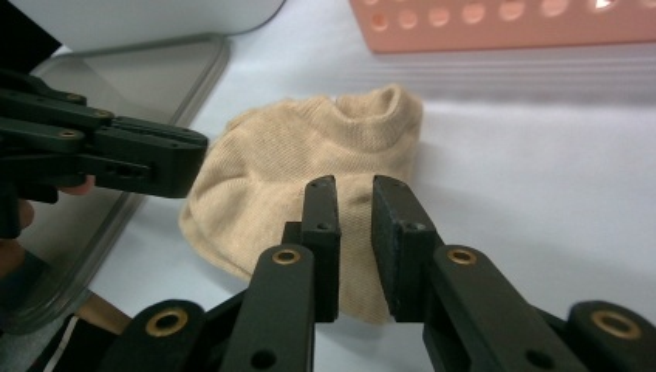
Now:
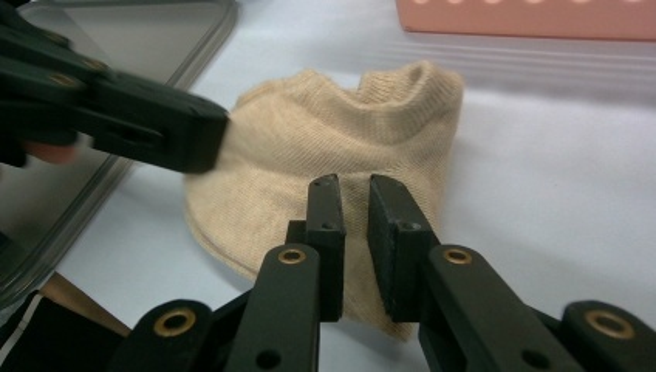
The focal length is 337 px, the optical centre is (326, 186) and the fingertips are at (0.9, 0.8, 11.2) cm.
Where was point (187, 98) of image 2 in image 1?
[172, 134]
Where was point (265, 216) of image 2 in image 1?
[263, 226]
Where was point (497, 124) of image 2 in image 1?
[452, 130]
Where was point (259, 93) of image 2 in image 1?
[248, 118]
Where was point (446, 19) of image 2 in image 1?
[403, 41]
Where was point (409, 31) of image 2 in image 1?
[375, 53]
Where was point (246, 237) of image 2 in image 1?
[249, 247]
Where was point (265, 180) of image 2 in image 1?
[264, 192]
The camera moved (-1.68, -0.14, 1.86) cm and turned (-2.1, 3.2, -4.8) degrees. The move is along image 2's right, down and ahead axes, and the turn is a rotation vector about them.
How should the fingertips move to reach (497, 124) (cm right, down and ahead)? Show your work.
Same point in image 1: (452, 130)
Lens distortion: small
Without the rotation = (452, 130) rotated by (2.1, -3.2, 4.8) degrees = (436, 128)
Parallax in x = 436 - 497 = -61 px
Pixels from centre = 436 - 326 = 110 px
Depth = (focal length * move right - pixels from centre * move ahead) / parallax = (337 * (-1.68) - 110 * 1.86) / (-61) = (-566.16 - 204.6) / (-61) = -770.76 / (-61) = 12.6 cm
Right of the camera = (x - centre x) * depth / focal length = (497 - 326) * 12.6 / 337 = 6.4 cm
Down from the camera = (y - centre y) * depth / focal length = (124 - 186) * 12.6 / 337 = -2.3 cm
From the fingertips = (right, down, depth) - fingertips = (6.4, -2.3, 12.6) - (0.9, 0.8, 11.2) = (5.5, -3.1, 1.4) cm
Between the fingers? no
